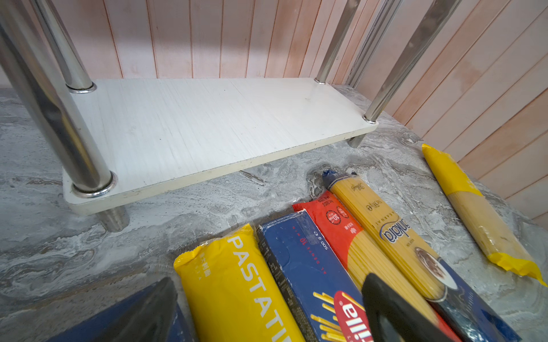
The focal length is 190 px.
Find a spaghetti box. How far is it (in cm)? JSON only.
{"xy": [320, 292], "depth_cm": 18.3}
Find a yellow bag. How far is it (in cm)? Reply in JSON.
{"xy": [238, 307], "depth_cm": 16.8}
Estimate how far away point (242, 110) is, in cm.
30.4
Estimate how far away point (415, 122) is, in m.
0.67
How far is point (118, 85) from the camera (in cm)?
26.3
